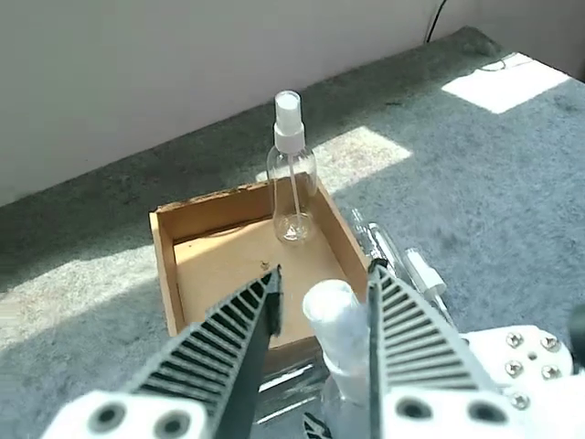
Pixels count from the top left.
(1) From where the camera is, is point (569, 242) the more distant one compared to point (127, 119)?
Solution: nope
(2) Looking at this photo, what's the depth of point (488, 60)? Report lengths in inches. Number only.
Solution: 23.5
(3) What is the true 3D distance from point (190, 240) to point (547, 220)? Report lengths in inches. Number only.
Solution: 13.3
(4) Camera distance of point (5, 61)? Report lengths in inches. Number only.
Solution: 13.8
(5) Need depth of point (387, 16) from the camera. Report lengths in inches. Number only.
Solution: 22.4
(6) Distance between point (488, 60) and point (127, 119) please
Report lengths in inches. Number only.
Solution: 19.7
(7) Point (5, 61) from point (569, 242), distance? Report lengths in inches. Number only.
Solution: 20.5
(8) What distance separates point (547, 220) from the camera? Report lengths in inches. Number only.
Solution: 15.5
